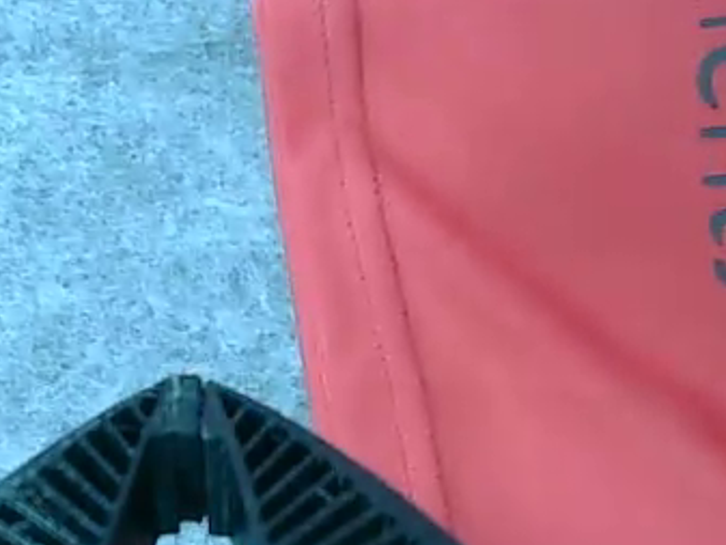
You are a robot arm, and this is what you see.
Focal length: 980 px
- Which one is more in the foreground, the surface at (166, 48) or the surface at (253, 494)?
- the surface at (253, 494)
- does the surface at (250, 207) sit further than 40 cm away from the lens
(yes/no)
- no
- The surface at (492, 61) — depth? Report lengths in centimeters.
- 19.1 cm
- So how far is the surface at (550, 91) from the surface at (492, 61)? Report lengths in centimeters.
- 1.2 cm
